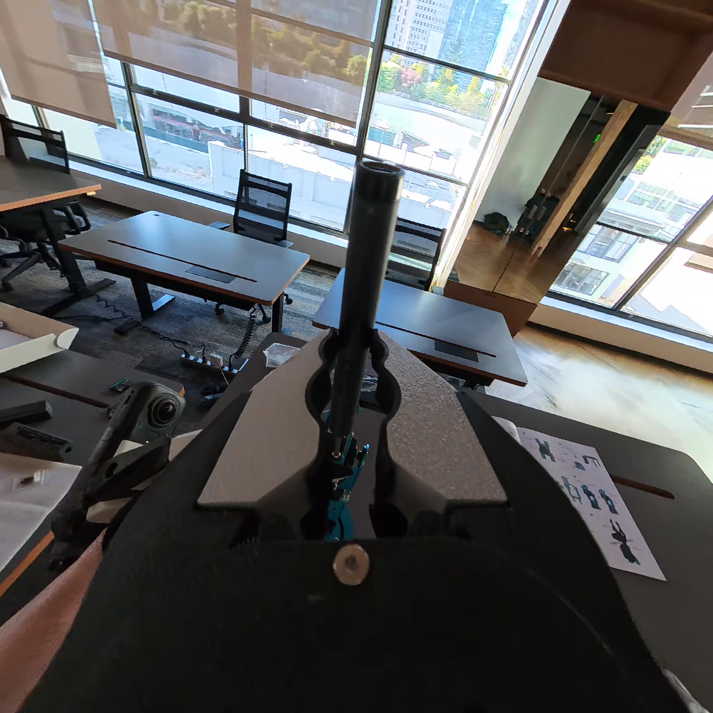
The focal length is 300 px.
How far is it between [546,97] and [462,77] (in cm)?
85.9

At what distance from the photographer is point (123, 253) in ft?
5.510

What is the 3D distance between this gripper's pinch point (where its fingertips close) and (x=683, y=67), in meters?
3.515

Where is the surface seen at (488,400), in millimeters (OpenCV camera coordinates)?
(362, 121, 818)

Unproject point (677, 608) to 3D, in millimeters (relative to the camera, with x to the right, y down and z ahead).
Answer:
(552, 433, 513)

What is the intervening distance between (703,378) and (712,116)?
2.751 metres

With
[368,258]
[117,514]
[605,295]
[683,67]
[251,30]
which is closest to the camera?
[368,258]

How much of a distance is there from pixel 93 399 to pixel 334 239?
299.7 cm

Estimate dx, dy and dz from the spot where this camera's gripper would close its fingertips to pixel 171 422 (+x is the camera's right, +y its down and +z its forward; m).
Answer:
(-0.154, 0.068, 0.098)

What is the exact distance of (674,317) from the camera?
3487 mm

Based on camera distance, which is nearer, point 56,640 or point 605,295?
point 56,640

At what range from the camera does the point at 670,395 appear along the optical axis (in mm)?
3069

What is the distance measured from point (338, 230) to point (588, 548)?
3.865 m

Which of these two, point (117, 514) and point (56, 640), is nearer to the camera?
point (56, 640)

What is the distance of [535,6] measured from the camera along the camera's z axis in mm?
2282

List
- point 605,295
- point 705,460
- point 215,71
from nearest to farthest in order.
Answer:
point 705,460
point 215,71
point 605,295

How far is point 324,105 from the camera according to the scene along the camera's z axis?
286.2cm

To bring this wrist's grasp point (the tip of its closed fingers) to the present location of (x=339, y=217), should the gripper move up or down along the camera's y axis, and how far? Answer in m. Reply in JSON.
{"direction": "up", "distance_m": 1.618}

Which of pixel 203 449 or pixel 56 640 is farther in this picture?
pixel 56 640

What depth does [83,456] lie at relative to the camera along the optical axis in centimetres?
81.8

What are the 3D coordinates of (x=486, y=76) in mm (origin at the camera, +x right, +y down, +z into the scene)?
(1112, -2400, 2562)

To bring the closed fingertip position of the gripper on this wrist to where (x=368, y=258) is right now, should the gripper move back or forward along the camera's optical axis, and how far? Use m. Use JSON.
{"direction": "back", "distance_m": 0.041}

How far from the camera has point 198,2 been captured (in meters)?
2.562

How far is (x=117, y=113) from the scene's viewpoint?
3.218m

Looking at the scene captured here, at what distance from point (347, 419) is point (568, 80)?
3057 millimetres

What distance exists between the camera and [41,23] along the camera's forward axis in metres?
2.702

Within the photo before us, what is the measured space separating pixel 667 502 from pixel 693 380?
13.644 ft
